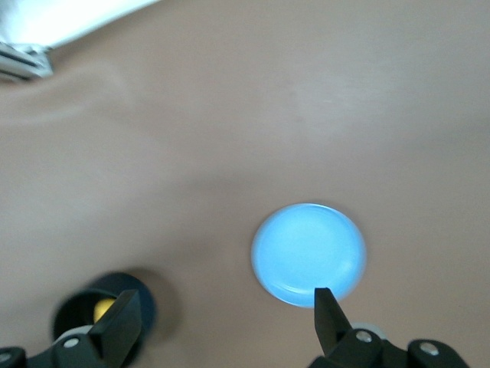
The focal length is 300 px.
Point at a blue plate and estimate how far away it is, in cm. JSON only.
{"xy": [308, 247], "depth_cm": 56.5}
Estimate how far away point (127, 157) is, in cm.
56.7
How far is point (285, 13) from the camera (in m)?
0.513
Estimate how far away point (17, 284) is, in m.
0.619
